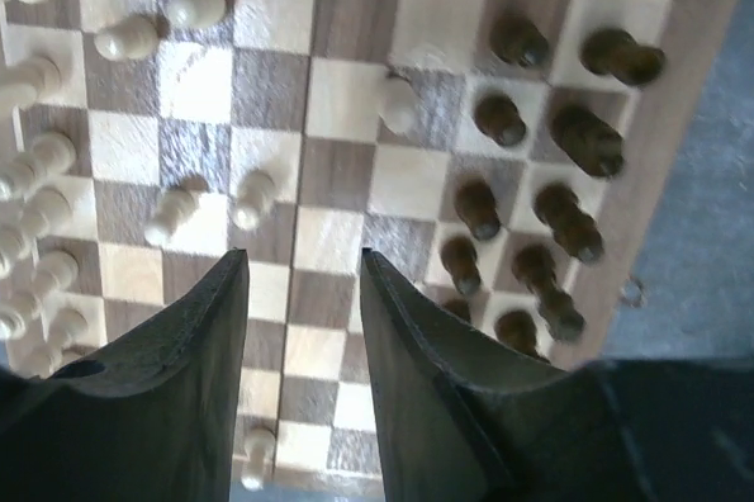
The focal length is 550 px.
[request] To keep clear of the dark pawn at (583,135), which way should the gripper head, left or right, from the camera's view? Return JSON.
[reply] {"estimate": "left"}
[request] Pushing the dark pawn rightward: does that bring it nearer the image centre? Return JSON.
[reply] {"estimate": "no"}
